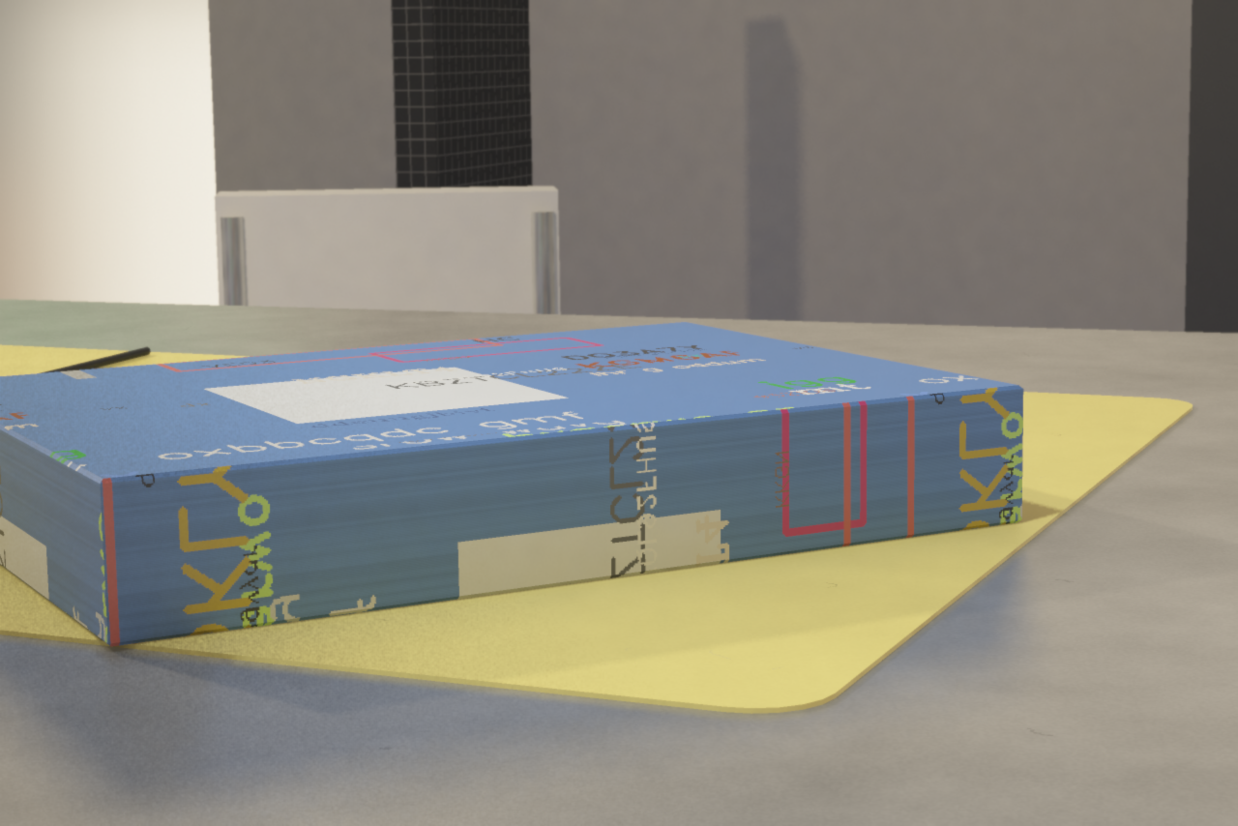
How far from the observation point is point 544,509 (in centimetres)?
47.6

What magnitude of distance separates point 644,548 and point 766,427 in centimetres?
3.8

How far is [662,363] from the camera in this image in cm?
57.8

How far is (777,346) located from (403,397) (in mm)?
119

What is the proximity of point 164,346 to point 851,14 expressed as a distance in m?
4.030

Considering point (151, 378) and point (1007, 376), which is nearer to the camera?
point (151, 378)

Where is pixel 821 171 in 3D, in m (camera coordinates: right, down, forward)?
(0.423, -0.504, 4.892)

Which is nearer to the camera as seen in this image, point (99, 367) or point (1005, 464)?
point (1005, 464)

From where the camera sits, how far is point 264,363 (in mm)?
589

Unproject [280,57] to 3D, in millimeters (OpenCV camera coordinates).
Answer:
(-877, -922, 6073)

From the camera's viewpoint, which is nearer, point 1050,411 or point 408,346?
point 408,346

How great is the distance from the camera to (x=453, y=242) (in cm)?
288.0

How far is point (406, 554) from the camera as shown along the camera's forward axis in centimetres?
46.3

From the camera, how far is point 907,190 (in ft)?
15.570

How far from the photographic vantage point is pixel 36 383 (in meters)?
0.559

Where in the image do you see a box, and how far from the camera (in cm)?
[475, 470], 46.8 cm

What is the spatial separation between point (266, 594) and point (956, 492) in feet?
0.536

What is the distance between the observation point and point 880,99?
4764mm
